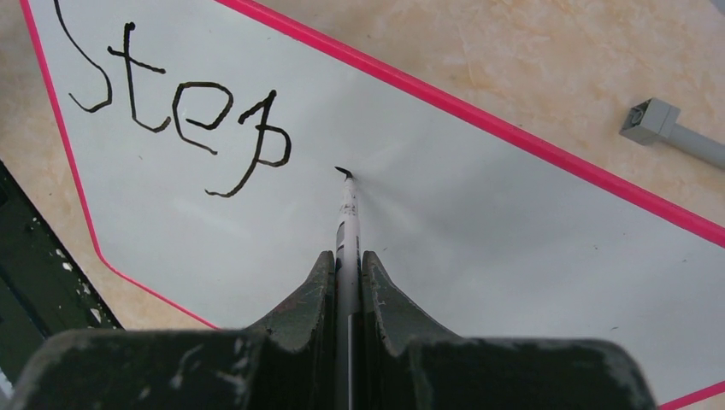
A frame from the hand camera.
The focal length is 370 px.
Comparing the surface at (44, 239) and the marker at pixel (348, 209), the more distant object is the surface at (44, 239).
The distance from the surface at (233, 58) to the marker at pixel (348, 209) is 0.09 meters.
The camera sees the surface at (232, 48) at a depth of 0.17 meters.
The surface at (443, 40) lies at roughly 0.40 meters from the camera.
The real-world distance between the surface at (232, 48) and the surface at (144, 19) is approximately 0.05 meters.
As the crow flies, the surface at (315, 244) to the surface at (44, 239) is 0.35 meters.
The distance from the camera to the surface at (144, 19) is 0.18 meters.
